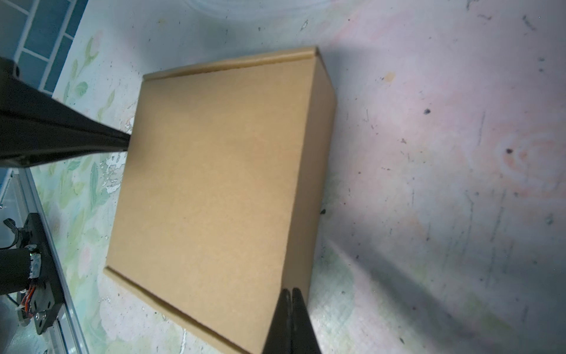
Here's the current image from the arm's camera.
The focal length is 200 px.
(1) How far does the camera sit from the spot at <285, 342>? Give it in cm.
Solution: 6.5 cm
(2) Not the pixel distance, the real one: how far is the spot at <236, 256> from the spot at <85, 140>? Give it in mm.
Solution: 137 mm
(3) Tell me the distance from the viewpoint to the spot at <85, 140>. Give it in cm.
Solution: 14.1 cm
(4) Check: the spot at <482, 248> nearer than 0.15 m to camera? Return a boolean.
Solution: True
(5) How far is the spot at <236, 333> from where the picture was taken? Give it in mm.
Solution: 103 mm
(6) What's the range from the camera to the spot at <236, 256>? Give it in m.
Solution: 0.108 m
